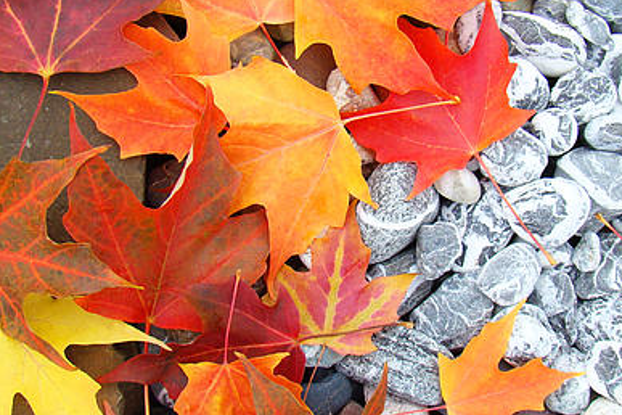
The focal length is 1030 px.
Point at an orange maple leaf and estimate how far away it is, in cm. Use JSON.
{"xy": [286, 155], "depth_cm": 49.4}
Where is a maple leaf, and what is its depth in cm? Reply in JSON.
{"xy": [166, 235], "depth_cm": 48.0}
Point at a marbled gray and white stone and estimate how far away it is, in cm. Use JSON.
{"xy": [401, 364], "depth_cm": 55.5}
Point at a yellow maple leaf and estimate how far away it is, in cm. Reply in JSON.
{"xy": [31, 380], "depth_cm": 47.6}
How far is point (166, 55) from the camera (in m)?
0.502
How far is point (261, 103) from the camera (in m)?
0.485
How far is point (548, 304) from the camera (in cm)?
57.0
